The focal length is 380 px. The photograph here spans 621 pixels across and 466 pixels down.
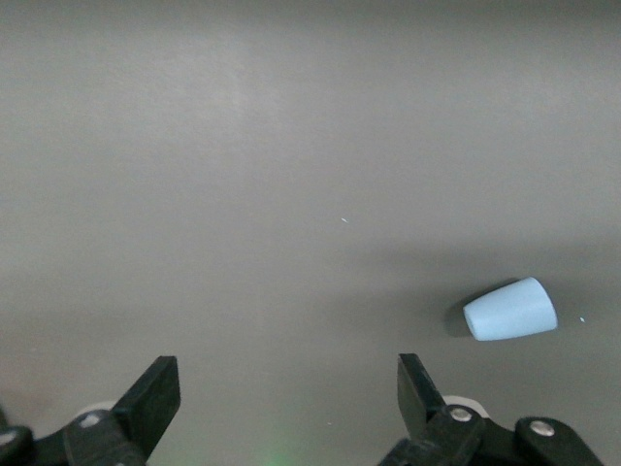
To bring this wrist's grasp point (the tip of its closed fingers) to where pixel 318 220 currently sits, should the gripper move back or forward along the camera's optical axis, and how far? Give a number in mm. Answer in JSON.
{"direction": "forward", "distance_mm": 397}

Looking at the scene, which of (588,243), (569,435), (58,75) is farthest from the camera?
(588,243)

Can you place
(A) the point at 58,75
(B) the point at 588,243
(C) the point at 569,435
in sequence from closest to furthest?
1. (C) the point at 569,435
2. (A) the point at 58,75
3. (B) the point at 588,243

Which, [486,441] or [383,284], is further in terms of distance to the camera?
[383,284]

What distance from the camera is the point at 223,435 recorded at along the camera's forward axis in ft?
2.093

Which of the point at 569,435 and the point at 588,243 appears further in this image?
the point at 588,243

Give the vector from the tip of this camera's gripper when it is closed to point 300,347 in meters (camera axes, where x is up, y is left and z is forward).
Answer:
(-0.114, 0.011, 0.439)

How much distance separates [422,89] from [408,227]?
0.196m

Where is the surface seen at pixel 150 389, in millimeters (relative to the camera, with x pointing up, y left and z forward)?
(-51, 55, 126)

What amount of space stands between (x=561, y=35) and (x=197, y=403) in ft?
2.541

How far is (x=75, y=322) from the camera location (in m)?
0.599

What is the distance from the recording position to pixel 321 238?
0.567 meters

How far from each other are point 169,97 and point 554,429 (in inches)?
22.23

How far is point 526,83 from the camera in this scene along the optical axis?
51.9 cm

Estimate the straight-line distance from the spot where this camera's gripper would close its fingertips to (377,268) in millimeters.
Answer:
426

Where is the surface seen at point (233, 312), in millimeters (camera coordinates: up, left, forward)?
(-118, 126, 592)

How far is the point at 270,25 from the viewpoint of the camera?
1.667 feet

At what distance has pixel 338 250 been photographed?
0.570m

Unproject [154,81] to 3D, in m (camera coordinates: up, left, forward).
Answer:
(0.219, 0.223, 0.524)

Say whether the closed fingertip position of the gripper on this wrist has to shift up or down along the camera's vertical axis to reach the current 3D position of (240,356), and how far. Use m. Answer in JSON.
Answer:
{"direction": "down", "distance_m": 0.131}

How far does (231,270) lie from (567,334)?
54.1 centimetres

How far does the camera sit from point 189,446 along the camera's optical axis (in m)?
0.643

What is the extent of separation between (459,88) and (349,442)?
1.922 feet

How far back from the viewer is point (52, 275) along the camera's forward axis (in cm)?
58.3

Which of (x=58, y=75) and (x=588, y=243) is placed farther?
(x=588, y=243)

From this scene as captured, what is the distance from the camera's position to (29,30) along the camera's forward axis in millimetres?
512

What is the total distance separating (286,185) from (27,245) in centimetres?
41.1
